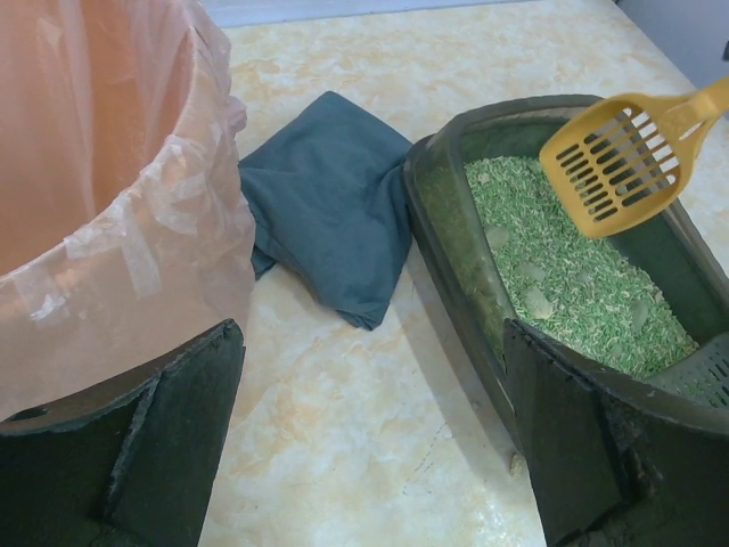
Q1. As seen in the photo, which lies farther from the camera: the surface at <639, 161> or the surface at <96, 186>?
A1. the surface at <639, 161>

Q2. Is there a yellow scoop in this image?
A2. yep

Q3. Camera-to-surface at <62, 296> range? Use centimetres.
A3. 14.0 cm

